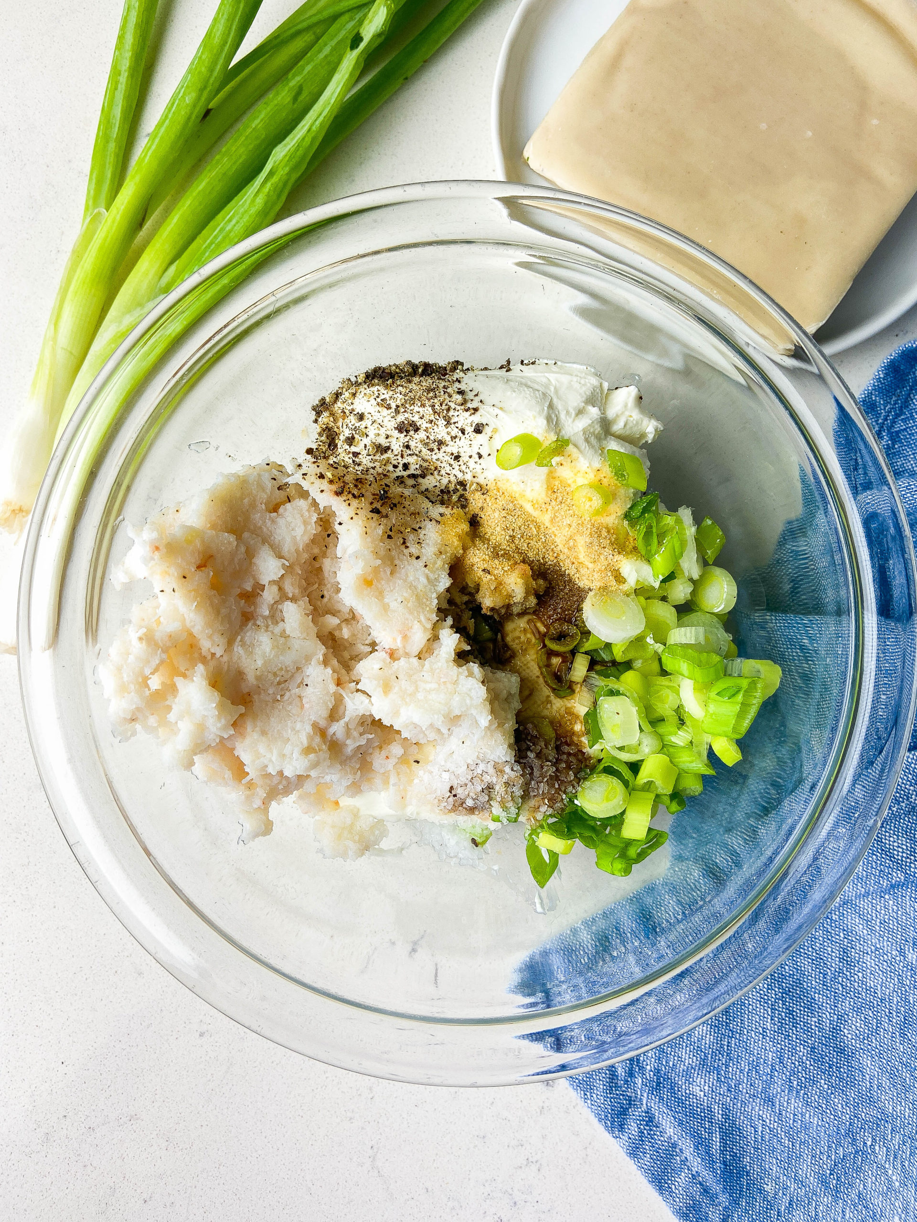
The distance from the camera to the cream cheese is 11.1 inches.
